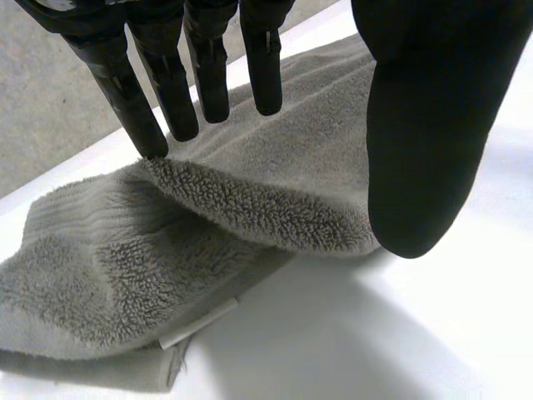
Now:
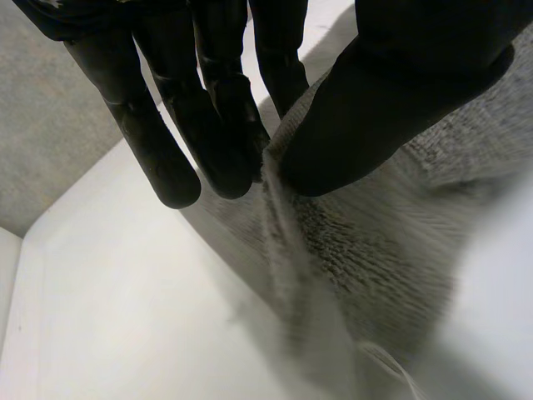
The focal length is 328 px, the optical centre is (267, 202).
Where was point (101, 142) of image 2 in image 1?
[40, 162]
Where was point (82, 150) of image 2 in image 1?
[18, 166]
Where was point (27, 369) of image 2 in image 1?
out of view
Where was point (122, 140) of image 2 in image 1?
[62, 163]
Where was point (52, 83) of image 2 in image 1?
[0, 101]
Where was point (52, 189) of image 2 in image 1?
out of view
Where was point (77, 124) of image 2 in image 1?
[18, 142]
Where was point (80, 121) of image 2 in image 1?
[22, 139]
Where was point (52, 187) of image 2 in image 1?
out of view
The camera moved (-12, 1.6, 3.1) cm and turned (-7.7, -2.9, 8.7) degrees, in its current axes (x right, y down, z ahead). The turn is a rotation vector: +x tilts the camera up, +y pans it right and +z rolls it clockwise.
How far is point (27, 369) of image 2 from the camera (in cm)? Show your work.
Same point in image 1: out of view, so can't triangulate
Depth by eye ≈ 33.4 cm
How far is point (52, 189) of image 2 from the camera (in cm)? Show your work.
Same point in image 1: out of view, so can't triangulate
Depth by eye ≈ 64.7 cm
